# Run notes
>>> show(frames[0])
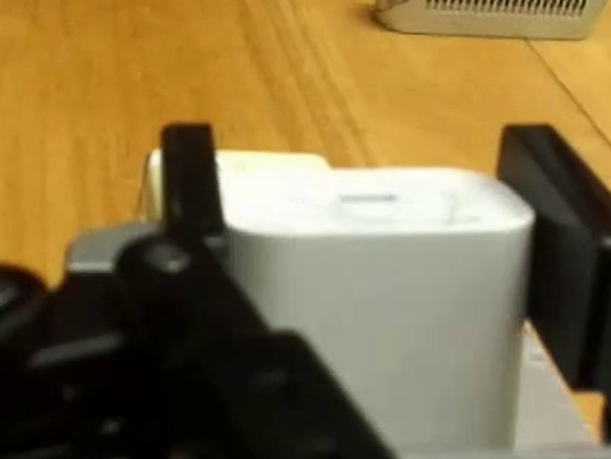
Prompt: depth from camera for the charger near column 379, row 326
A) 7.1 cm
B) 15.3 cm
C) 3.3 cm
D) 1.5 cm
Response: B

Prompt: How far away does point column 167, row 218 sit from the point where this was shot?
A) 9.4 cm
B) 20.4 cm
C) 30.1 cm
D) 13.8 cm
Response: D

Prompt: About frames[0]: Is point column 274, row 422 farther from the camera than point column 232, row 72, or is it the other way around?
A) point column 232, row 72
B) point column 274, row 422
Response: A

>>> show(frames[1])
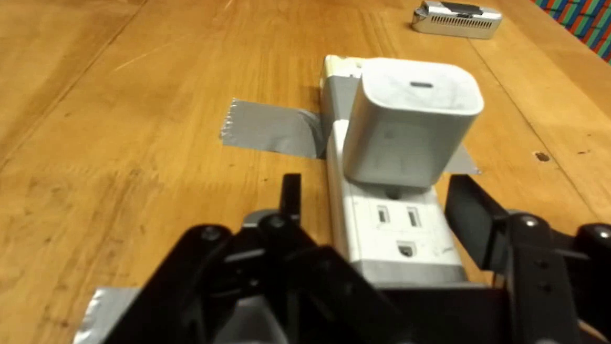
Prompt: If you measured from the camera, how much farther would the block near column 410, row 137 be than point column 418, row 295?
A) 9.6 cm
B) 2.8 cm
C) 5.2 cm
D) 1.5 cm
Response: C

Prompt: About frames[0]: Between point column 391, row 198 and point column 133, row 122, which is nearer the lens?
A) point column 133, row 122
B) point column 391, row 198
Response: B

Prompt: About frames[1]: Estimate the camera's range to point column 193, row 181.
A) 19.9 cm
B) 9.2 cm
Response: A

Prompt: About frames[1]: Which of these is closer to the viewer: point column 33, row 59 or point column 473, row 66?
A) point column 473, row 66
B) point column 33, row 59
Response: B

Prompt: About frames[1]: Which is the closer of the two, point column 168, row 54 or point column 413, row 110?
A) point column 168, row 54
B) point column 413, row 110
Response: B

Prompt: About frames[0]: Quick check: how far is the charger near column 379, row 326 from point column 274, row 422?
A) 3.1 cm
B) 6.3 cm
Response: B

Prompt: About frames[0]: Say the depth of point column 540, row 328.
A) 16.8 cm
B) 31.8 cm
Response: A

